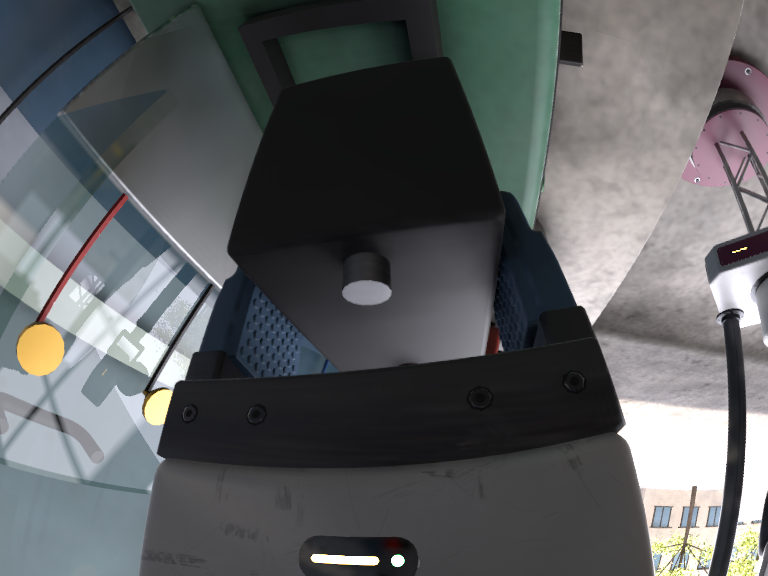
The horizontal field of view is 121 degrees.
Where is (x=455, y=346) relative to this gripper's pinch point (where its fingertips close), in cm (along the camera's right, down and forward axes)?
(2.8, 3.7, 1.2)

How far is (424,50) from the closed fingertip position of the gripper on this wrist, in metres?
0.099

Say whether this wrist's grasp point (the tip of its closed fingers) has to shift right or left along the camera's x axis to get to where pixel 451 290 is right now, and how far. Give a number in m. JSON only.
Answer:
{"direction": "right", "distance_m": 0.019}

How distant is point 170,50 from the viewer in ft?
0.473

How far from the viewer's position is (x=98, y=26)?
28.9 centimetres

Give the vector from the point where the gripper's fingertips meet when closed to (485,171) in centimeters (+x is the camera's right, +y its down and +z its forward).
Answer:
(2.4, -1.4, -4.9)

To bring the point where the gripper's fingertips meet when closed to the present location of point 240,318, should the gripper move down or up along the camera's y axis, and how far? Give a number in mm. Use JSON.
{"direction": "down", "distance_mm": 22}

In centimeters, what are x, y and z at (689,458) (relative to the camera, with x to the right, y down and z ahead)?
(722.6, 403.3, 578.3)

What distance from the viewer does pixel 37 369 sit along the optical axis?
0.333ft

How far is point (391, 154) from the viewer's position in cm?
9.1

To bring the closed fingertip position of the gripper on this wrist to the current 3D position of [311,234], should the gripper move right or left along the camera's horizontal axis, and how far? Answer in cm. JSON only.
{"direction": "left", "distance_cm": 1.7}

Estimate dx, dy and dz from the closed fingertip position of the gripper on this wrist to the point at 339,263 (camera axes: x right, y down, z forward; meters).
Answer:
(-0.012, 0.007, -0.040)

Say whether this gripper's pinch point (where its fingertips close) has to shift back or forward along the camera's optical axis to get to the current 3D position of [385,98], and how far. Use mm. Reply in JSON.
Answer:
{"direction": "back", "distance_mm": 24}

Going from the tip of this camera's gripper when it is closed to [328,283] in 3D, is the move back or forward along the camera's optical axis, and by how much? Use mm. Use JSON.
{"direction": "back", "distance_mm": 31}

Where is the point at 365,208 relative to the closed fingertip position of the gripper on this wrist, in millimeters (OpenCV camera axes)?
(-5, -5, -48)

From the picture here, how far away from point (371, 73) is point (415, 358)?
11.6 cm

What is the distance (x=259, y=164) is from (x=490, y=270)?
2.92 inches

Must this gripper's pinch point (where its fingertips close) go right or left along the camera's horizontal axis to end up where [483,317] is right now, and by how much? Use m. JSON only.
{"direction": "right", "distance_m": 0.033}

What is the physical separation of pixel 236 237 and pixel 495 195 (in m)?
0.064

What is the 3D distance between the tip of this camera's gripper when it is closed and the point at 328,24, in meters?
0.117
